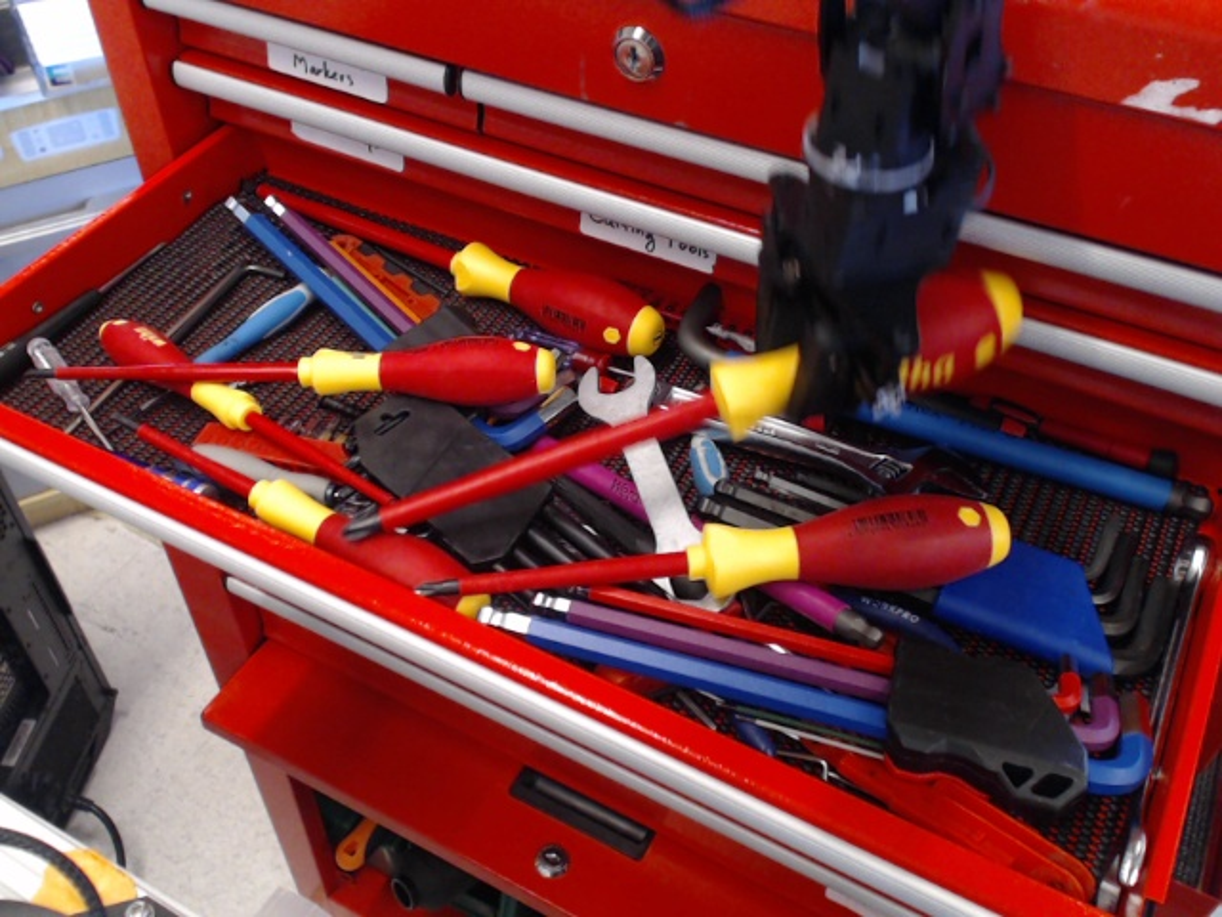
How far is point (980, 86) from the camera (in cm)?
33.3
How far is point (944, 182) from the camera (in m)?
0.36
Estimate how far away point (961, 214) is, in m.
0.37
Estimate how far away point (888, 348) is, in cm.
36.2
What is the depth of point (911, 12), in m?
0.34
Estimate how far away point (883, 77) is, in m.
0.33
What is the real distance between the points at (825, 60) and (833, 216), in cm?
4.7
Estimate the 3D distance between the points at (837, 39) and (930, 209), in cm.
6.1
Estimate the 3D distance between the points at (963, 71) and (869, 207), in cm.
5.1
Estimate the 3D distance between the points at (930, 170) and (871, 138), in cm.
2.4
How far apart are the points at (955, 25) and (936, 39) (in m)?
0.03
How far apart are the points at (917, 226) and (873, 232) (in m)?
0.02
